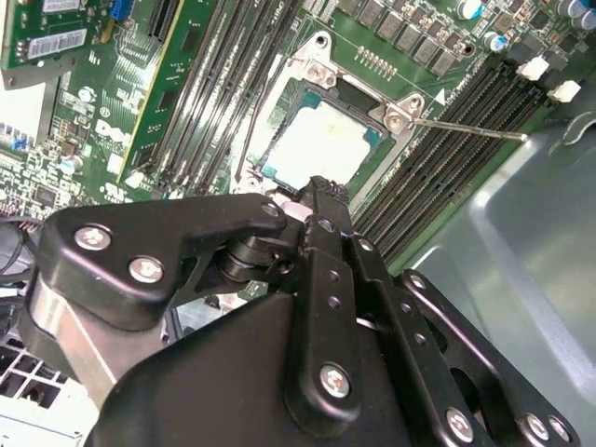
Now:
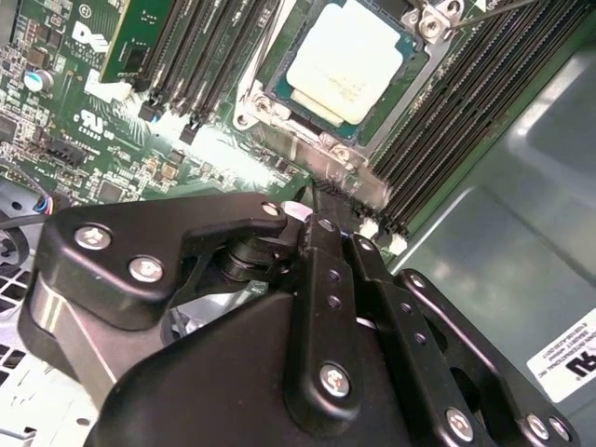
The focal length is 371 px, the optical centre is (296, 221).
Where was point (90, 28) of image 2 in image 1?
[110, 124]
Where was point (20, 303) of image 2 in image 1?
hidden
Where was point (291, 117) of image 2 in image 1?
[277, 190]
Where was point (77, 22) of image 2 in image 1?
[99, 120]
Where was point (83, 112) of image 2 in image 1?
[107, 184]
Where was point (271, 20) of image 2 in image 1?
[256, 116]
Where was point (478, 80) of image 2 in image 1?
[440, 159]
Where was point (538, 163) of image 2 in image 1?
[487, 238]
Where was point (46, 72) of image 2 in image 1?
[76, 156]
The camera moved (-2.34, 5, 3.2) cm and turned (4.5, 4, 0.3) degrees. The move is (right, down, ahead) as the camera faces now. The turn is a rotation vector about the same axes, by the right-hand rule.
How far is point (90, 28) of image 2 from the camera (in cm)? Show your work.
Same point in image 1: (110, 124)
Lens distortion: small
Without the rotation = (110, 124) rotated by (-4.5, -4, -0.3) degrees = (80, 153)
Disparity in y = 153 - 28 = 125 px
Pixels from centre = 153 - 221 = -68 px
Depth = (focal length * move down - pixels from centre * move ahead) / disparity = (371 * 5 - (-68) * 3.2) / 125 = (1855 - (-217.6)) / 125 = 2072.6 / 125 = 16.6 cm
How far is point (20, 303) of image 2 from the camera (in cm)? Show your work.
Same point in image 1: hidden, so can't triangulate
Depth ≈ 21.7 cm
